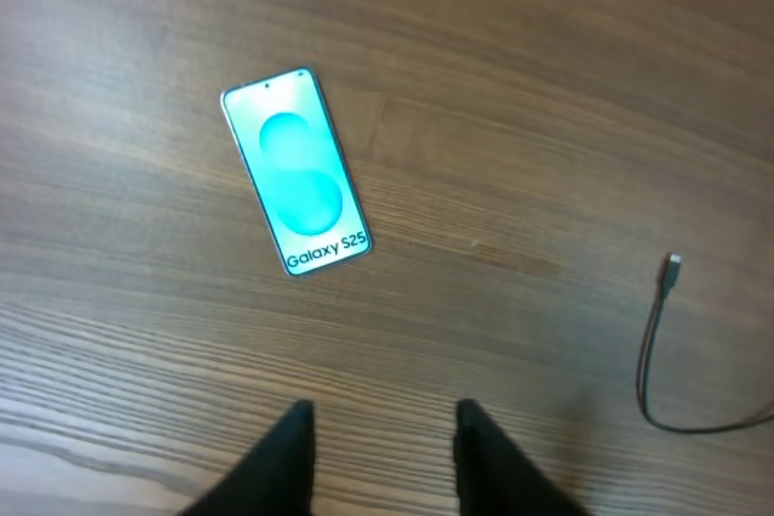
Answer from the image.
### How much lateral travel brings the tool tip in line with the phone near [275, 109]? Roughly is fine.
Left: 3 in.

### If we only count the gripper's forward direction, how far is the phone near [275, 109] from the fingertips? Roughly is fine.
11 in.

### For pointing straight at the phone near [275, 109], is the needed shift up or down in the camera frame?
Up.

